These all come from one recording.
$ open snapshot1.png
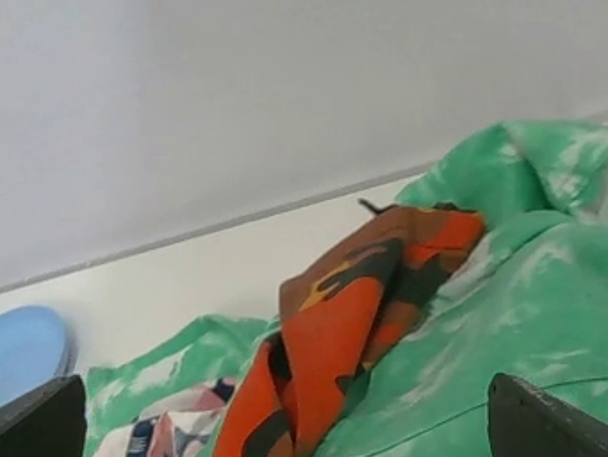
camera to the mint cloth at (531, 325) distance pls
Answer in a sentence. The camera is 11 inches from the mint cloth at (531, 325).
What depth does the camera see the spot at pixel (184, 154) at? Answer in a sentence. It's roughly 28 inches from the lens.
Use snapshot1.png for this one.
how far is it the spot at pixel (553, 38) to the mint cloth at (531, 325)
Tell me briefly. About 15 inches.
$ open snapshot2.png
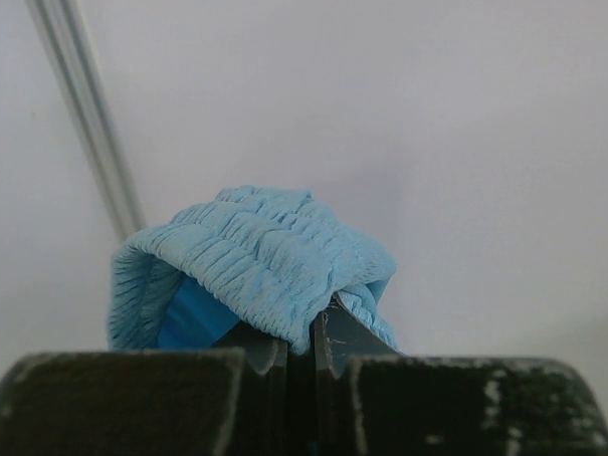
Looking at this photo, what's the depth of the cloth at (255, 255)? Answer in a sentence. That's 4 inches.
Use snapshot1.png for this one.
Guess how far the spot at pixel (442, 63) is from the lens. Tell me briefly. Depth: 24 inches.
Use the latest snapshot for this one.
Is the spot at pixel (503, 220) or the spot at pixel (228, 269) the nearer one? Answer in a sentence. The spot at pixel (228, 269) is in front.
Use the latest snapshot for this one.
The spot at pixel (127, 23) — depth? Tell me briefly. Maybe 16 inches.
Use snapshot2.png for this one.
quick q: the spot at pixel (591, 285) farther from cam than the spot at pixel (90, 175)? Nope.
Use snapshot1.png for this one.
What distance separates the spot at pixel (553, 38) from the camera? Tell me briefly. Approximately 23 inches.
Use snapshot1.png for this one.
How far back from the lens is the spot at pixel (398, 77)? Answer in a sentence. The camera is 25 inches from the spot at pixel (398, 77).
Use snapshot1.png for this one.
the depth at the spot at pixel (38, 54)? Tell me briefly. Close to 26 inches.
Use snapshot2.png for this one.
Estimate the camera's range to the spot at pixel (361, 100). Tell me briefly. About 15 inches from the camera.
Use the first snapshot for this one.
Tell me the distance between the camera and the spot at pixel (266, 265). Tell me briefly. About 27 inches.
